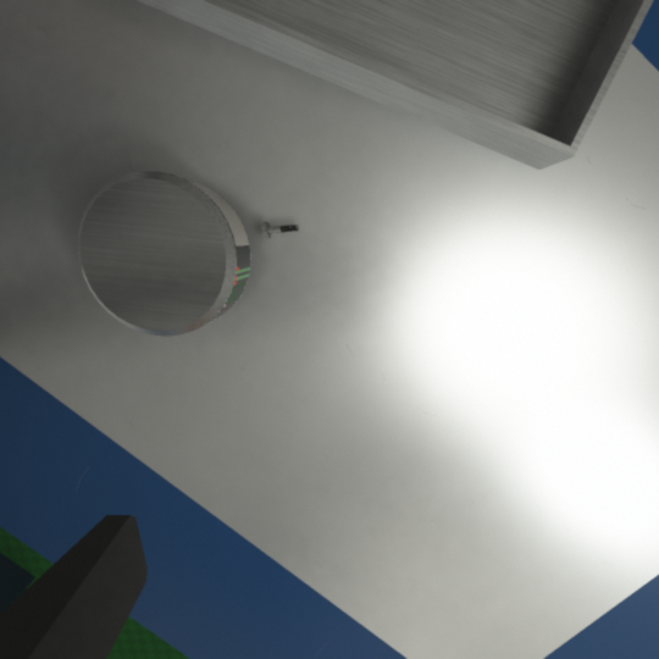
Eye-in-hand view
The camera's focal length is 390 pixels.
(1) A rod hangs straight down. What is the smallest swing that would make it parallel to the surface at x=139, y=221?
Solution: 90°
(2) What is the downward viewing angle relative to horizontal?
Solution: 76°
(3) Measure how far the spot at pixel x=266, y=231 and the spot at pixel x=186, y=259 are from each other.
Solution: 46 mm
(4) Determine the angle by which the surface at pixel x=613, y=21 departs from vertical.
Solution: 0°
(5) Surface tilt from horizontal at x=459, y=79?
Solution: 0°
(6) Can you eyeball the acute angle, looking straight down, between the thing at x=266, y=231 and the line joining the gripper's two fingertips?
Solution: 3°
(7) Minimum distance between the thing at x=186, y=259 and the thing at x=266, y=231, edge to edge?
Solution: 10 mm
